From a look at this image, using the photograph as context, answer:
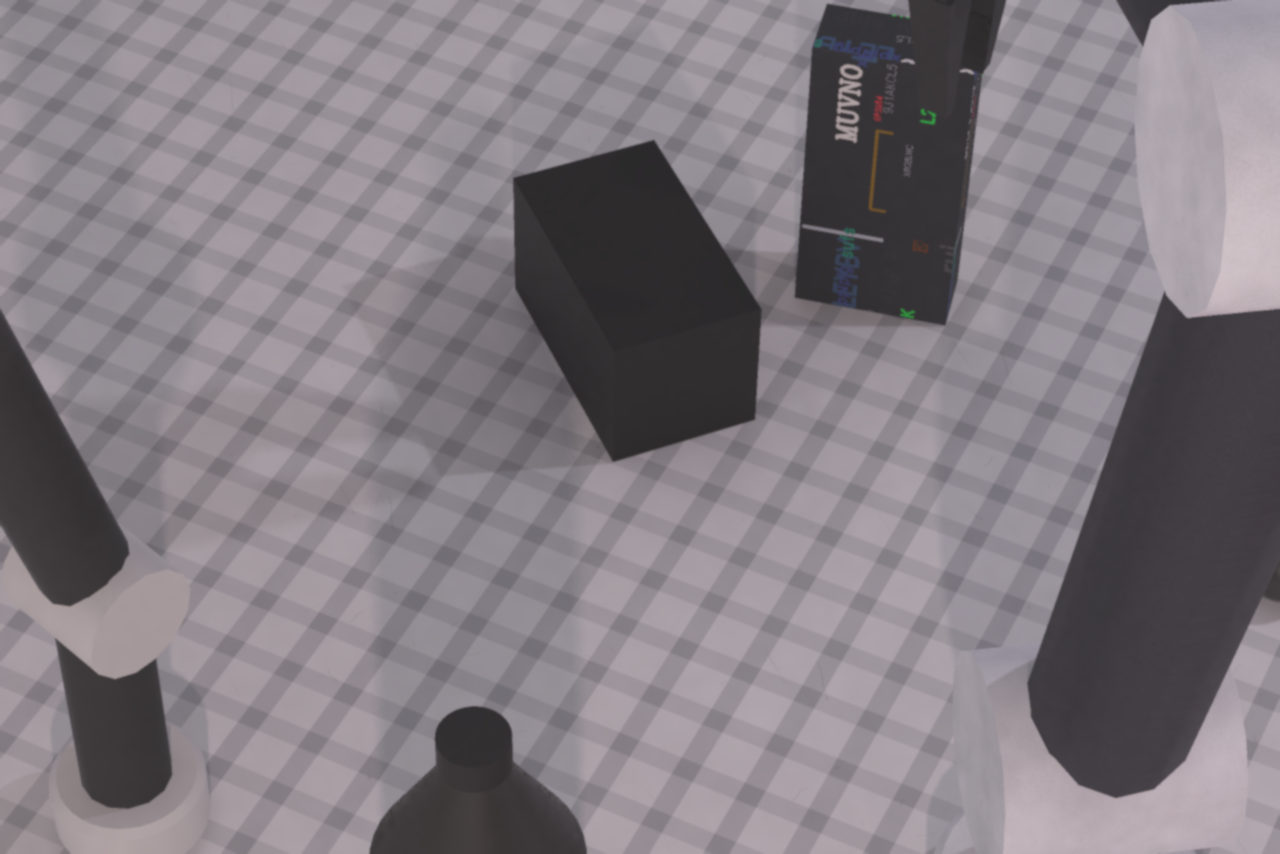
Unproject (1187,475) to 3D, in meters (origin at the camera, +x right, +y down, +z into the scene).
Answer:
(0.200, 0.018, 1.177)

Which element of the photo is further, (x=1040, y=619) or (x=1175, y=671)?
(x=1040, y=619)

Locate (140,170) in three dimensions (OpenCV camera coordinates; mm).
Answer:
(-298, -153, 1923)

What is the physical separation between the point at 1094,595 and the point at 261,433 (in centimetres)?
62.7

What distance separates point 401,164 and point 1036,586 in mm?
481

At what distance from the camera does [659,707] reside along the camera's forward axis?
1.648 metres

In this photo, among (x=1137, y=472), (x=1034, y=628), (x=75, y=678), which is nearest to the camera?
(x=1137, y=472)

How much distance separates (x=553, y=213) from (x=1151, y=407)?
655 millimetres

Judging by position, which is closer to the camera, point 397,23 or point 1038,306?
point 1038,306

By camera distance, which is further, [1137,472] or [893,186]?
[893,186]

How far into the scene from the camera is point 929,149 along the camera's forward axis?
5.742 feet

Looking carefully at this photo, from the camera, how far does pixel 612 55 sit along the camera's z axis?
6.568 ft

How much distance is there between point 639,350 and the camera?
1.709 m

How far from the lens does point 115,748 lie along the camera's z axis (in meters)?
1.522

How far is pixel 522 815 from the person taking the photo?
126.1 cm

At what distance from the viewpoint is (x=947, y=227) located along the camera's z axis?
1.787m

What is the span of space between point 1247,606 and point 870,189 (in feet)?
1.835

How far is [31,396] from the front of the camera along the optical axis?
133.2cm

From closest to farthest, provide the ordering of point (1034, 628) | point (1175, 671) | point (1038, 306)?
point (1175, 671)
point (1034, 628)
point (1038, 306)

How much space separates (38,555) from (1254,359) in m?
0.567

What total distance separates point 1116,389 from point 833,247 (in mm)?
178

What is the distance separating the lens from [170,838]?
156.0cm

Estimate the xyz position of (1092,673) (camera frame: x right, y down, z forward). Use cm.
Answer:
(18.6, 10.1, 132.8)
